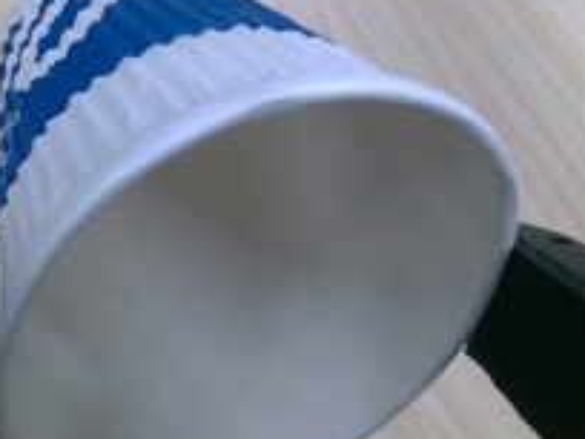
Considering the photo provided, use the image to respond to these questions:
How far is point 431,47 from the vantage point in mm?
201

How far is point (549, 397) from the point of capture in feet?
0.28

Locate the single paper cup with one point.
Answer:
(205,230)

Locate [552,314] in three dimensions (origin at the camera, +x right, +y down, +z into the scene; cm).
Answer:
(3.2, 1.2, 8.5)

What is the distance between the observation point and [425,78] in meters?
0.20

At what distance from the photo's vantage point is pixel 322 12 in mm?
191

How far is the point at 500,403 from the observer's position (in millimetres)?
206

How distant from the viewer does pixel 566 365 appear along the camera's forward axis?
84 millimetres

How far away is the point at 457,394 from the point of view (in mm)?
202

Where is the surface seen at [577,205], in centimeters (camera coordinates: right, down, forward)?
(8.8, -0.5, 21.4)

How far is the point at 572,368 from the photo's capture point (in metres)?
0.08
